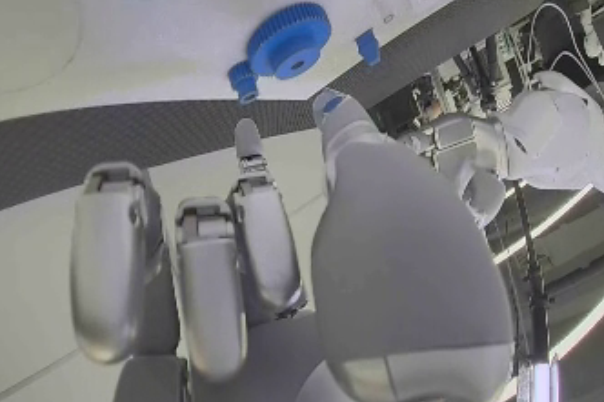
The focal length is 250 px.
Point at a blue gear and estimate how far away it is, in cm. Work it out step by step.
Position in the image: (286, 44)
Opposite edges: (250, 62), (328, 23)
Span in the image = √((328 − 250)² + (62 − 23)²) = 87 px
True span ≈ 5.4 cm
Distance = focal length × true span ÷ span in the image = 250 × 5.4 ÷ 87 = 15.5 cm
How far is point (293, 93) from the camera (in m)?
0.279
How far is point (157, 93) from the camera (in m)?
0.141
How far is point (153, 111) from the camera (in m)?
0.166
